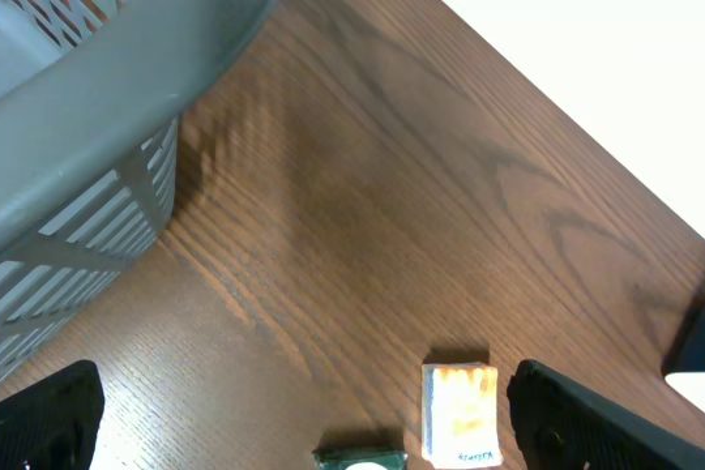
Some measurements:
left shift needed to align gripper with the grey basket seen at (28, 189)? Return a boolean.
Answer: true
